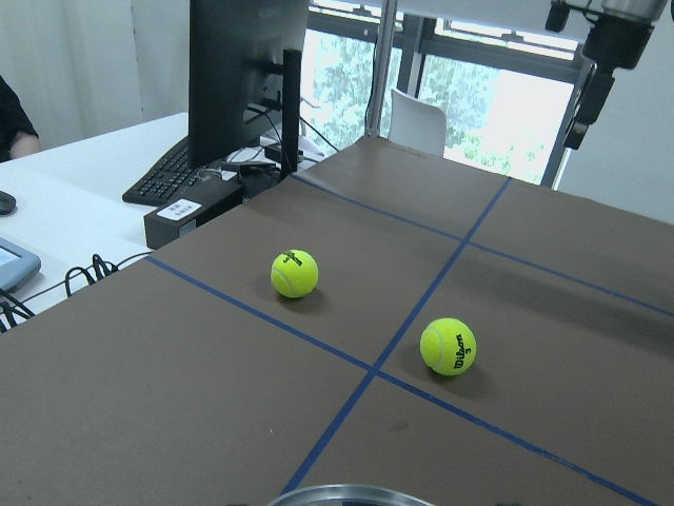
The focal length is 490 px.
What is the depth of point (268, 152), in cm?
121.5
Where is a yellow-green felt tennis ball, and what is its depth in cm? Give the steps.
Pixel: (293, 268)
Endpoints: (271, 274), (318, 274)
Span in pixels = 318 - 271 = 47 px
Physical span ≈ 7.3 cm
Depth = focal length · physical span / span in pixels = 490 · 7.3 / 47 = 76.1 cm
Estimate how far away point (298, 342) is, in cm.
68.4
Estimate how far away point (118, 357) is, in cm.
61.4
